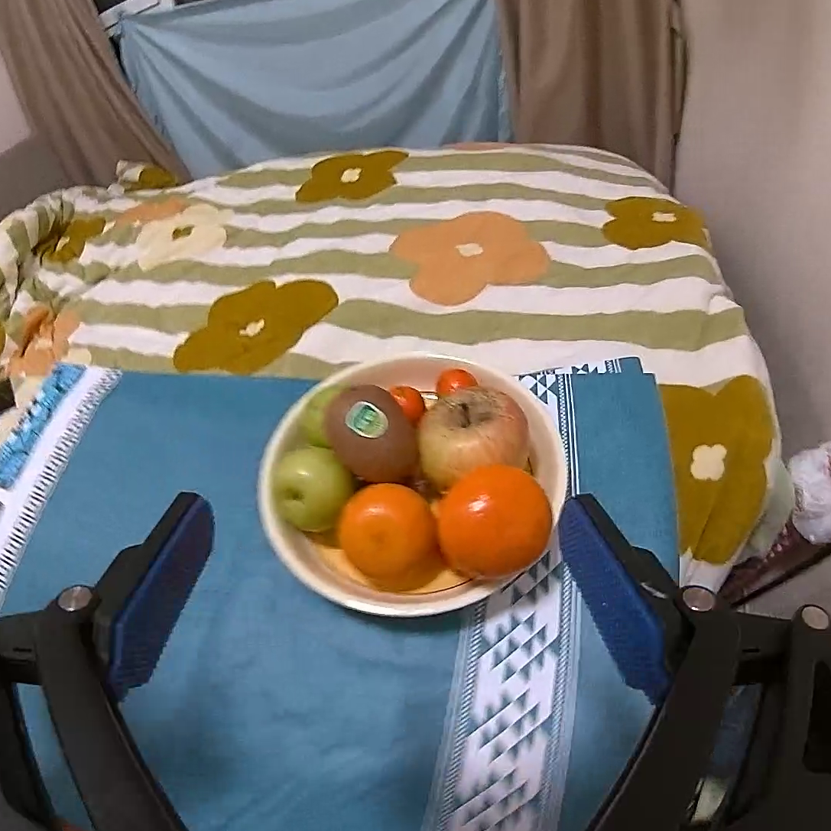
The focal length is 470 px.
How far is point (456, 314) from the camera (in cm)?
73.4
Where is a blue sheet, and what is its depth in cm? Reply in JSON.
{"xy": [321, 74], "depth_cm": 129.8}
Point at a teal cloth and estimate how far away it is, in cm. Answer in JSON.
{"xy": [260, 655], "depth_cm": 25.1}
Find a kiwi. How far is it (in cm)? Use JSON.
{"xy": [371, 433], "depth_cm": 27.0}
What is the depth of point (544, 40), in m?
0.983
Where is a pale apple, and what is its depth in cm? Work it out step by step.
Pixel: (474, 437)
Edges: (419, 449), (526, 418)
Size in the image = √((526 - 419)² + (449 - 418)²) = 111 px
Actual size ≈ 6.7 cm
Depth = focal length · actual size / size in the image = 470 · 6.7 / 111 = 28.4 cm
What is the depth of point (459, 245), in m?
0.844
